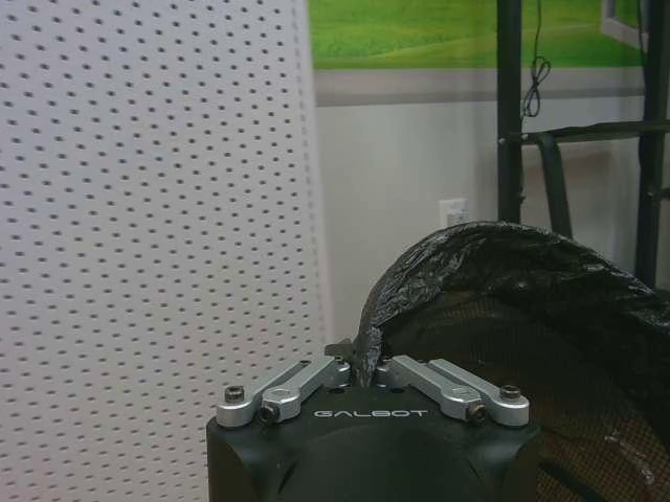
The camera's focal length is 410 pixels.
Please identify which of pixel [650, 231] and pixel [193, 250] is nearest the camera.
Answer: Pixel [193, 250].
From the camera, how far is pixel [595, 165]?
Answer: 1265 mm.
Measure pixel [221, 299] to pixel [193, 250], straight line.
Answer: 62 mm.
Which of pixel [181, 270] and pixel [405, 181] is at the front, depth-wise?
Answer: Pixel [181, 270].
Which has the larger depth value, pixel [452, 91] or pixel [221, 299]?
Answer: Pixel [452, 91].
how far is pixel [452, 91] from pixel [405, 181] in real life
Answer: 269 mm.
How long would a straight line from pixel [181, 270] to pixel [650, 231] be?
Answer: 1357 mm.
